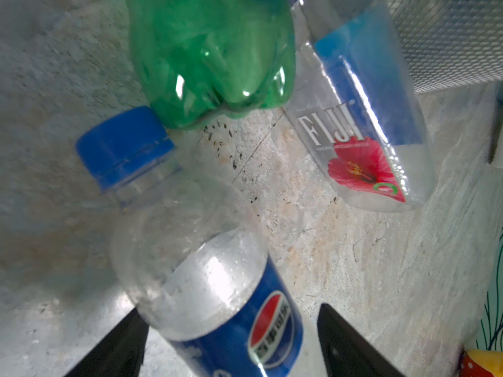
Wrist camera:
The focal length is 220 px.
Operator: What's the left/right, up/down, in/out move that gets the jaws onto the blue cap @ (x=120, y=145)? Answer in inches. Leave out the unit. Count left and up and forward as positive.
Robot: (1.4, 2.7, 0.3)
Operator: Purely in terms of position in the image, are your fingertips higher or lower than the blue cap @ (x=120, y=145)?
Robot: lower
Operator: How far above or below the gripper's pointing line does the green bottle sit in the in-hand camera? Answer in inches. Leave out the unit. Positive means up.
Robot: 3.5
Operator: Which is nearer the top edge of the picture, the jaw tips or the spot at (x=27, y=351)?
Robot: the jaw tips
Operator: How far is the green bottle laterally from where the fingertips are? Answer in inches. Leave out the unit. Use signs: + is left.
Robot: 0.2
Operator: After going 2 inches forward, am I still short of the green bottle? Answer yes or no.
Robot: no
